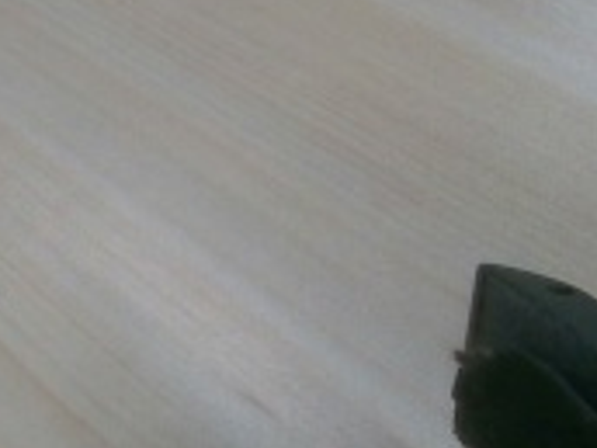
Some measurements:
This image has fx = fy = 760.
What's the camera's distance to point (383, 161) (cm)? Maybe 16.4cm.
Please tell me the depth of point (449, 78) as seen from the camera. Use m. Close to 0.176m.
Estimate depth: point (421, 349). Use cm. It's 14.2cm away.
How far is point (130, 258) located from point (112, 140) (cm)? ~3.1cm
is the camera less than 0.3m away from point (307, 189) Yes
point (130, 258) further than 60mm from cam Yes
